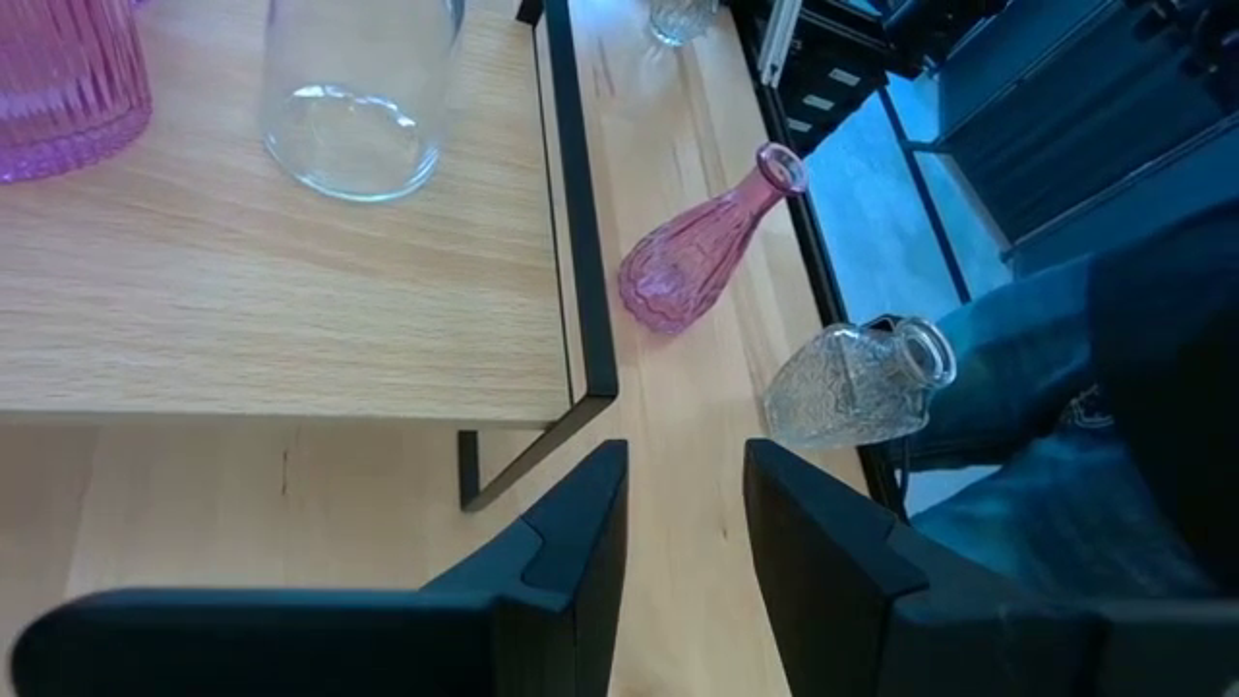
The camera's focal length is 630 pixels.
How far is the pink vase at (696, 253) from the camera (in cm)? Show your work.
Real size ≈ 14.7 cm
Endpoints: (636, 314), (795, 155)
Size in the image = √((795 − 636)² + (314 − 155)²) = 225 px
Distance = focal length × real size / size in the image = 630 × 14.7 / 225 = 41.2 cm
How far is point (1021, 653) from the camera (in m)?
0.042
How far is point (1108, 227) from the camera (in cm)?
221.9
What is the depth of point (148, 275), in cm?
17.2
